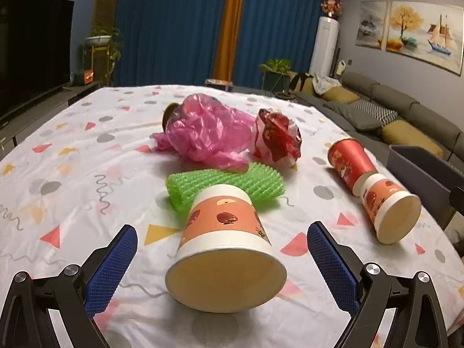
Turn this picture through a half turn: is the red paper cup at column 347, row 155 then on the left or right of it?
left

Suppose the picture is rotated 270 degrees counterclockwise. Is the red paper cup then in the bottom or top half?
bottom

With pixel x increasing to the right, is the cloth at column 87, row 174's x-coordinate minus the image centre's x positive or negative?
negative

